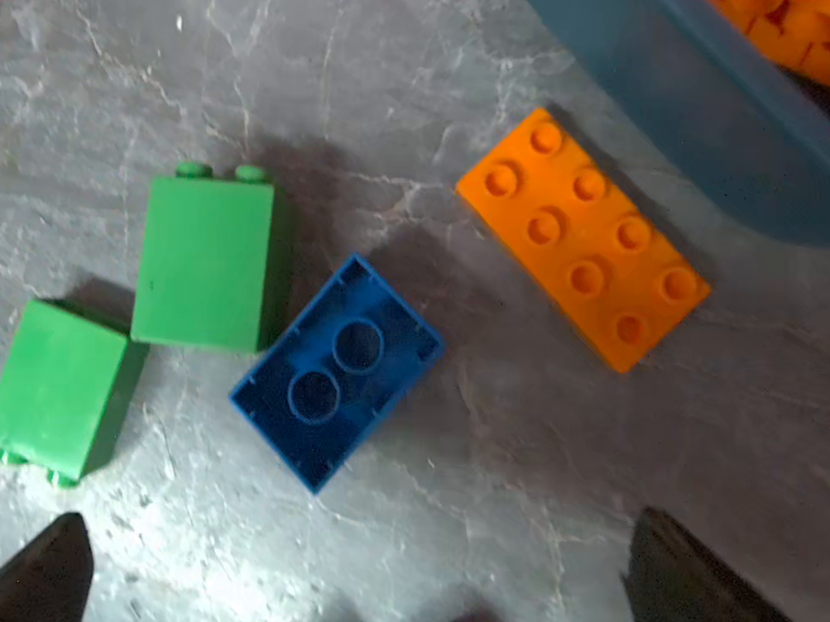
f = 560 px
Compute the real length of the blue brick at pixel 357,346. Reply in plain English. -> The physical length of the blue brick at pixel 357,346 comes to roughly 4.7 cm.
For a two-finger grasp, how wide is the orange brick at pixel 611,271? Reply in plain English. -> The estimated width of the orange brick at pixel 611,271 is 3.2 cm.
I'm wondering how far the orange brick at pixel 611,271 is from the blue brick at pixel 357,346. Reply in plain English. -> Straight-line distance, the blue brick at pixel 357,346 to the orange brick at pixel 611,271: 6.9 cm.
